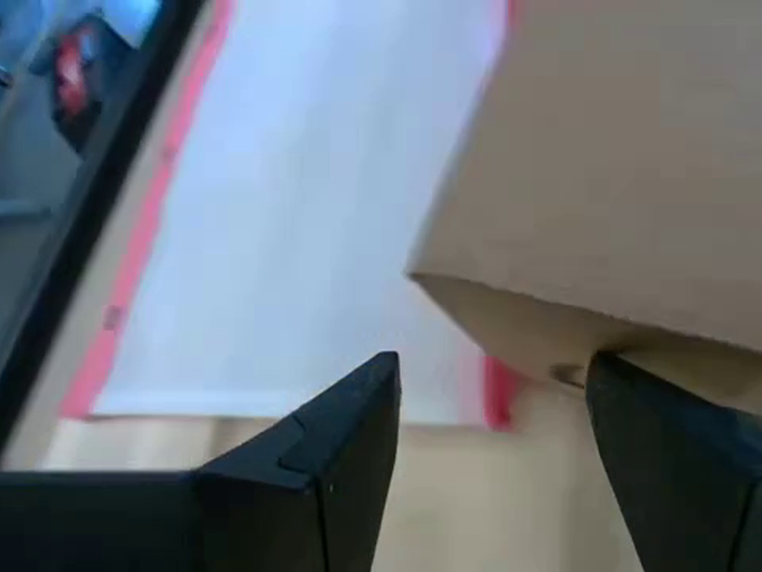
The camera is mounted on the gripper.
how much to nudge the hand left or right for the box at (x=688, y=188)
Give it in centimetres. right: 3.6
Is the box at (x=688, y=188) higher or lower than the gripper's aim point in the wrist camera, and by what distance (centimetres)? up: 4.1
